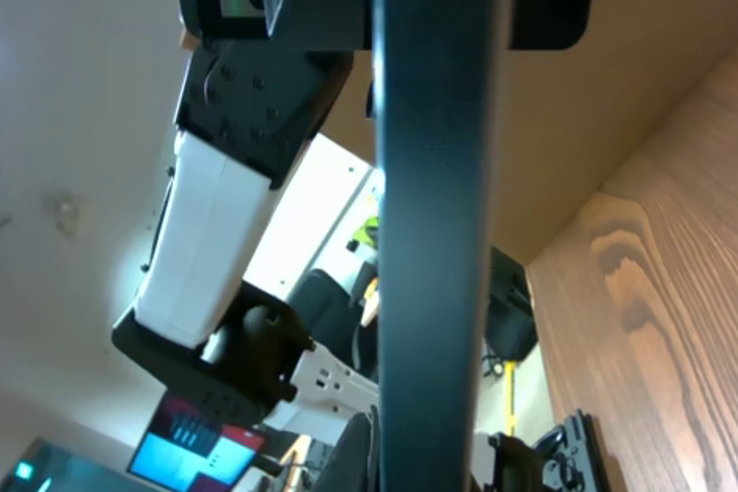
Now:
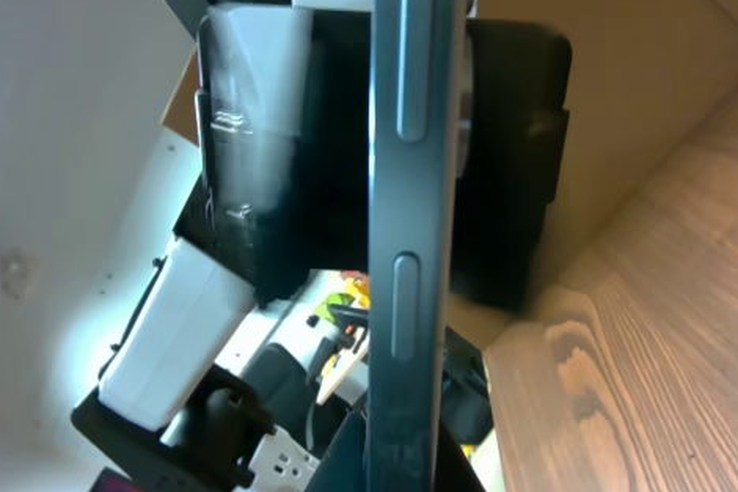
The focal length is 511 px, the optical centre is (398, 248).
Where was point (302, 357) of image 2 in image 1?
[344, 282]
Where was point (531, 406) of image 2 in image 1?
[577, 320]
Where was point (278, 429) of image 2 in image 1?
[318, 346]
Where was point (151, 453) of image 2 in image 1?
[193, 370]
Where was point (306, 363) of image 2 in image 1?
[349, 287]
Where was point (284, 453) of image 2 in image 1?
[325, 368]
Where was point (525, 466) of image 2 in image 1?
[571, 379]
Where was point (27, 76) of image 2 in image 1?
[49, 12]
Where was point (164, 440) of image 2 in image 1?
[204, 358]
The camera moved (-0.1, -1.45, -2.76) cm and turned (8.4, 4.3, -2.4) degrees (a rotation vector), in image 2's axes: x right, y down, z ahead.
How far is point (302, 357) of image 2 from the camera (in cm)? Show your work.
Match in image 1: (344, 282)
Lens distortion: small
With the camera's turn undone = (344, 282) rotated by (-8.4, -4.3, 2.4) degrees = (300, 356)
Disparity in x = 300 - 302 = -2 px, too small to triangulate
Depth ~ 286.5 cm
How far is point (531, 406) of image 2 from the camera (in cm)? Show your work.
Match in image 1: (577, 320)
Lens distortion: small
With the camera's turn undone = (577, 320) rotated by (-8.4, -4.3, 2.4) degrees = (535, 403)
Disparity in x = 535 - 531 = 4 px, too small to triangulate
Depth ~ 77.4 cm
